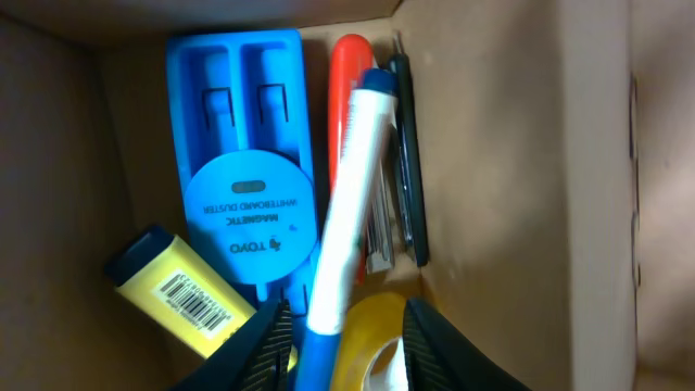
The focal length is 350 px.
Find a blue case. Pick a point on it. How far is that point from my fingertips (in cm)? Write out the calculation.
Where the fingertips would meet: at (343, 323), depth ≈ 9.5 cm
Blue case: at (235, 71), depth ≈ 13.5 cm
Forward = object depth − fingertip depth = 13.5 − 9.5 = 4.0 cm
Right of the fingertips ≈ -4.2 cm
Down from the fingertips ≈ -8.2 cm
Distance = √(forward² + right² + down²) = √(4.0² + (-4.2)² + (-8.2)²) = 10.0 cm
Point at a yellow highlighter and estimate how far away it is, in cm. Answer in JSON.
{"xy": [165, 278], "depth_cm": 11.8}
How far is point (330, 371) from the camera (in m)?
0.13
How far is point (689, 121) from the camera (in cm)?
15.5
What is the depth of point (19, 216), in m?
0.10
